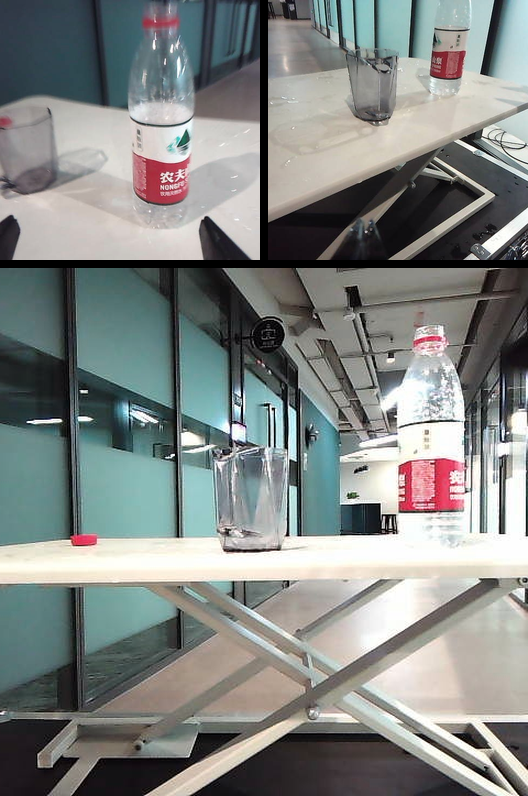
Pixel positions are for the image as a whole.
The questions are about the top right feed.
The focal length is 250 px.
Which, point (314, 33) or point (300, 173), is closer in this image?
point (300, 173)

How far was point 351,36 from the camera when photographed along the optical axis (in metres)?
4.407

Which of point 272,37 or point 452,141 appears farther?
point 272,37

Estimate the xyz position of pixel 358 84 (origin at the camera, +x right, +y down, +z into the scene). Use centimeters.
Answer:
(-5.9, -6.8, 36.3)

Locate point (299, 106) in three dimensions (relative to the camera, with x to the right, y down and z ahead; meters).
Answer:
(-0.177, -0.042, 0.438)

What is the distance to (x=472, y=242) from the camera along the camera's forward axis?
0.574 m

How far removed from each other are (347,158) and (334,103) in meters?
0.187

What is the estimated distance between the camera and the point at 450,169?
78.3cm

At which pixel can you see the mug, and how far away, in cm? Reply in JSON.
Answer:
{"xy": [372, 83], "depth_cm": 35.2}

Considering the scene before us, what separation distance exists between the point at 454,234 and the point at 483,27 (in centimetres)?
151.7

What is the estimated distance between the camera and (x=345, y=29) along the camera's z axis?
15.492ft

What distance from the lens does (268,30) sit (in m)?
6.031

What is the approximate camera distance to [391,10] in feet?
9.365

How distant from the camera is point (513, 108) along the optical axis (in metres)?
0.464

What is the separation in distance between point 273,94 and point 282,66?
3.776 meters

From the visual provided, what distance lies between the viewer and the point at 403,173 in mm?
510

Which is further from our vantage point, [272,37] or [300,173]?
[272,37]

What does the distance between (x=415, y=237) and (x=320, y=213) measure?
247 mm
